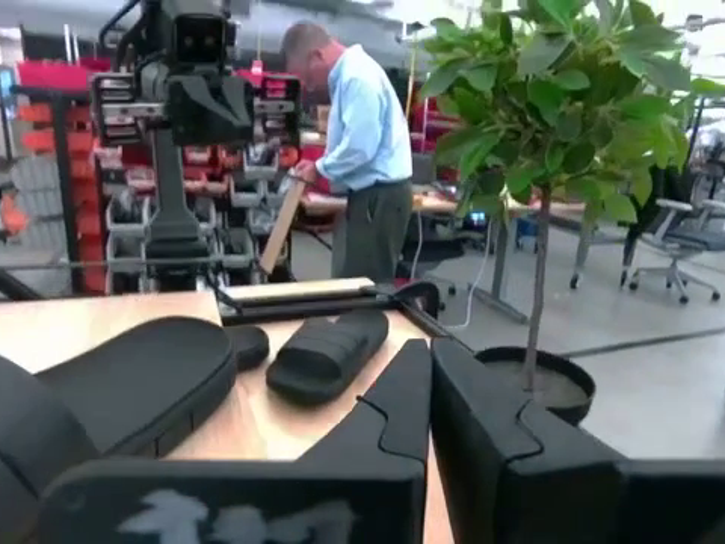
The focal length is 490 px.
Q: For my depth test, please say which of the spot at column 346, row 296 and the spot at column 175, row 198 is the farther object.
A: spot at column 346, row 296
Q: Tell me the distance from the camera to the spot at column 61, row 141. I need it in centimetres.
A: 224.0
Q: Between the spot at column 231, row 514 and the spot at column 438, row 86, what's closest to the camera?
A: spot at column 231, row 514
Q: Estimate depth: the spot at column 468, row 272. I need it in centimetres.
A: 354.1
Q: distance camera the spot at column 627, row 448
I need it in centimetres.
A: 189.7
